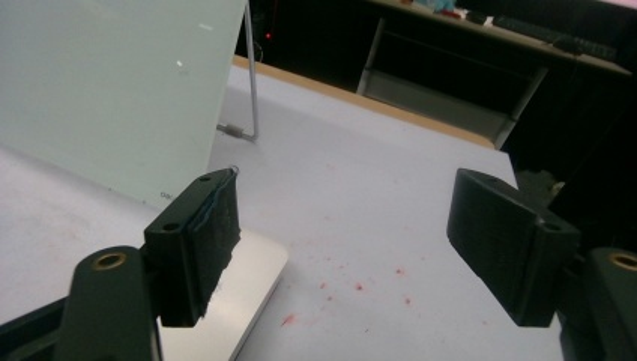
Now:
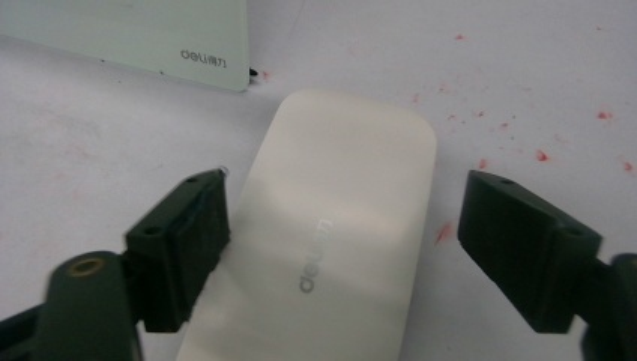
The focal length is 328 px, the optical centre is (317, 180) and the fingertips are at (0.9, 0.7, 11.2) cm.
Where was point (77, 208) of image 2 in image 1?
[53, 266]
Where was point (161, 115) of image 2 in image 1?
[134, 224]
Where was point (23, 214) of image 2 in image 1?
[12, 263]
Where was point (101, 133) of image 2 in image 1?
[90, 226]
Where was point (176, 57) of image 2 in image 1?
[157, 195]
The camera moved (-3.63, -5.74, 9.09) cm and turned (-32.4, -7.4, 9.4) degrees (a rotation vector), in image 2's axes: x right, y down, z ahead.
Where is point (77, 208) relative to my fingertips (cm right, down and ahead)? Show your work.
Match in image 1: (53, 266)
Lens distortion: small
With the camera's turn undone = (53, 266) rotated by (32.4, 7.4, -9.4) degrees = (121, 112)
Parallax in y = 112 - 208 = -96 px
Pixels from centre = 112 - 180 = -68 px
Depth = (focal length * move down - pixels from centre * move ahead) / parallax = (328 * (-5.74) - (-68) * 9.09) / (-96) = (-1882.72 - (-618.12)) / (-96) = -1264.6 / (-96) = 13.2 cm
Right of the camera = (x - centre x) * depth / focal length = (77 - 317) * 13.2 / 328 = -9.7 cm
Down from the camera = (y - centre y) * depth / focal length = (208 - 180) * 13.2 / 328 = 1.1 cm
From the fingertips = (right, down, depth) - fingertips = (-9.7, 1.1, 13.2) - (0.9, 0.7, 11.2) = (-10.6, 0.4, 2.0) cm
Is that point where the fingertips would close? no
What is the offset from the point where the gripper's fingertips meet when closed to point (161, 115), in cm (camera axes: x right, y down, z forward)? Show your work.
Match in image 1: (134, 224)
Lens distortion: small
With the camera's turn undone = (134, 224) rotated by (32.4, 7.4, -9.4) degrees = (171, 60)
Parallax in y = 60 - 115 = -55 px
Pixels from centre = 60 - 180 = -120 px
Depth = (focal length * move down - pixels from centre * move ahead) / parallax = (328 * (-5.74) - (-120) * 9.09) / (-55) = (-1882.72 - (-1090.8)) / (-55) = -791.92 / (-55) = 14.4 cm
Right of the camera = (x - centre x) * depth / focal length = (161 - 317) * 14.4 / 328 = -6.8 cm
Down from the camera = (y - centre y) * depth / focal length = (115 - 180) * 14.4 / 328 = -2.9 cm
From the fingertips = (right, down, depth) - fingertips = (-6.8, -2.9, 14.4) - (0.9, 0.7, 11.2) = (-7.7, -3.6, 3.2) cm
Is that point where the fingertips would close? no
